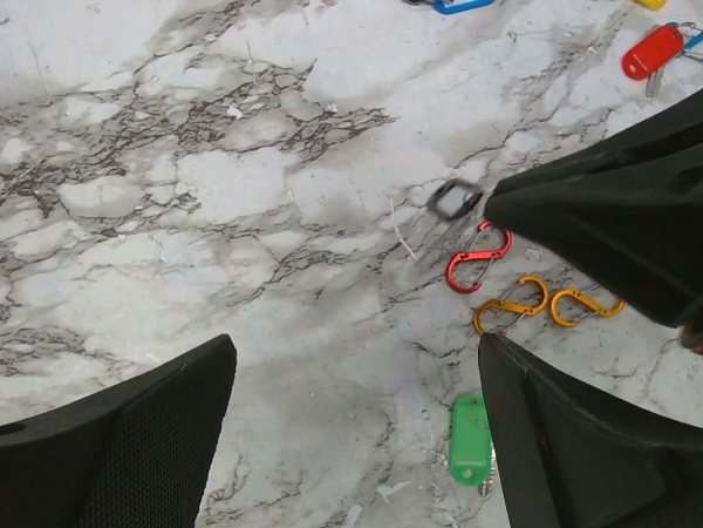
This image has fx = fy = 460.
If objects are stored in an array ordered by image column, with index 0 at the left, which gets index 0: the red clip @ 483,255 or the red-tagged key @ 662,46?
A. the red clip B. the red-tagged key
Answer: A. the red clip
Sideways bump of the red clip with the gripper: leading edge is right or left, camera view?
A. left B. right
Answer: B. right
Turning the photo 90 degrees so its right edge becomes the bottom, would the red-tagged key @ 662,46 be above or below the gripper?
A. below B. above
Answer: A. below
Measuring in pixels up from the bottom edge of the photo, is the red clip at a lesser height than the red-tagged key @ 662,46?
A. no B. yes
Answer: B. yes
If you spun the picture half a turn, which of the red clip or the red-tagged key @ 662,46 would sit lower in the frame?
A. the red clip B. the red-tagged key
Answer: B. the red-tagged key
